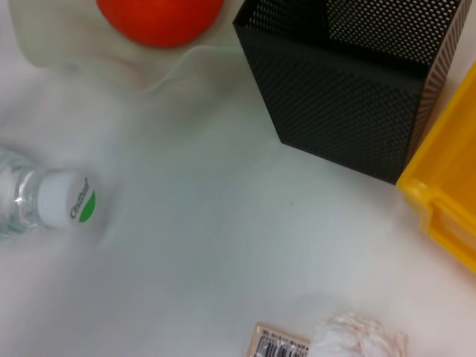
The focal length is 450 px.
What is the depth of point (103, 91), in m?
0.308
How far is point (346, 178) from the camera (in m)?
0.249
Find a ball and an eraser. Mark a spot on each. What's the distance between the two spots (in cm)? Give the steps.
Ball: pixel (361, 335), depth ≈ 22.2 cm
Eraser: pixel (282, 344), depth ≈ 22.6 cm
Difference in the image plane ≈ 3.9 cm
Depth difference = 22.6 - 22.2 = 0.4 cm
Distance = √(difference in the image plane² + depth difference²) = √(3.9² + 0.4²) = 3.9 cm
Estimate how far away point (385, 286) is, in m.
0.227
